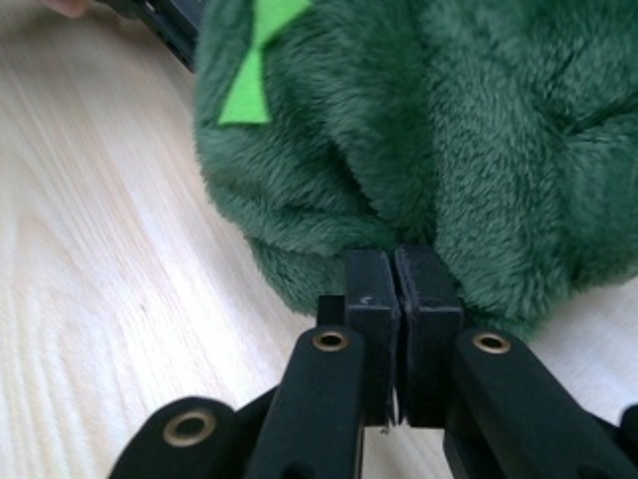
Q: Would you say point 601,194 or point 114,400 is farther from the camera?
A: Point 114,400
Q: Would you say point 46,224 or point 218,72 is farther from the camera?
A: Point 46,224
Q: Would you say point 274,82 or point 178,178 is farther from the camera?
A: Point 178,178
Q: Depth of point 453,152 from the viewer?
A: 4 inches
Q: How far is point 114,400 to point 601,194?
A: 5 inches
